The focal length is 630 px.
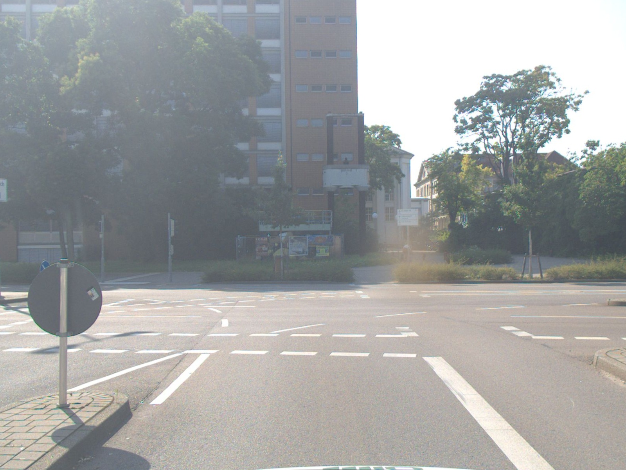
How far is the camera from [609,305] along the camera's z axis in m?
15.3

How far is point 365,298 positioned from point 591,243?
30.2 meters

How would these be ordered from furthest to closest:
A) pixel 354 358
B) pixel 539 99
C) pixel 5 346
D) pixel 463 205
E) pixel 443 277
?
1. pixel 463 205
2. pixel 539 99
3. pixel 443 277
4. pixel 5 346
5. pixel 354 358

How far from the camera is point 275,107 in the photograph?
2758 inches

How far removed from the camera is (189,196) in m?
42.8

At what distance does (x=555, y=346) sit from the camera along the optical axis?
8823 mm

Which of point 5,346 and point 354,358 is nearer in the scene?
point 354,358

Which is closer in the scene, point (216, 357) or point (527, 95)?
point (216, 357)

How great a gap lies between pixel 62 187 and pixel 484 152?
131ft

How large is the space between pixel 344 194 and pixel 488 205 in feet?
50.2

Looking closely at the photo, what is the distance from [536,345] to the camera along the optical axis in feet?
28.9

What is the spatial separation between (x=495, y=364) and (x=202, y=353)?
156 inches

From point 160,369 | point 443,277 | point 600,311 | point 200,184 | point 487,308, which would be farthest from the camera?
point 200,184

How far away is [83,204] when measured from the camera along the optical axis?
4155 cm

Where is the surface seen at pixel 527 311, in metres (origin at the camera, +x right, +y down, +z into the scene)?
(4.79, 1.62, 13.92)

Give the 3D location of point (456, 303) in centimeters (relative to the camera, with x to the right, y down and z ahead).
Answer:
(376, 171, 1646)

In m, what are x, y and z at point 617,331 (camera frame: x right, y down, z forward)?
(4.96, 1.49, 10.11)

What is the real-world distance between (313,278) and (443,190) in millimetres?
40445

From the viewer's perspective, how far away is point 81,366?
8.14 meters

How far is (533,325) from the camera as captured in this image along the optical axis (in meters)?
11.0

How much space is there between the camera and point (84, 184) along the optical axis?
39.8 meters

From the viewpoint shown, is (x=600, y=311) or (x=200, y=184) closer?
(x=600, y=311)

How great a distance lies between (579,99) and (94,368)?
5846 cm
